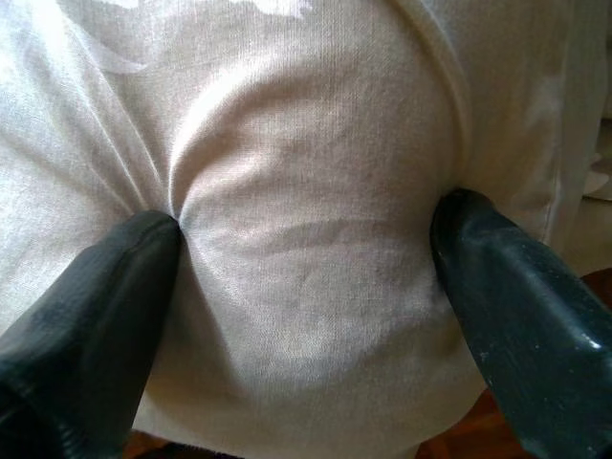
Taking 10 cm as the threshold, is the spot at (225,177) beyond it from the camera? No
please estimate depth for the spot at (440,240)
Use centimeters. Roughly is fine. The depth is 9 cm.
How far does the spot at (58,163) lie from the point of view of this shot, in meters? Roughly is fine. Close to 0.09 m.
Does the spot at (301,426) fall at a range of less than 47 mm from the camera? No
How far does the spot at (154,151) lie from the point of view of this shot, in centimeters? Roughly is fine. The camera is 9 cm from the spot at (154,151).
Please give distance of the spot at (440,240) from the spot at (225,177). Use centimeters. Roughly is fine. The distance is about 5 cm.
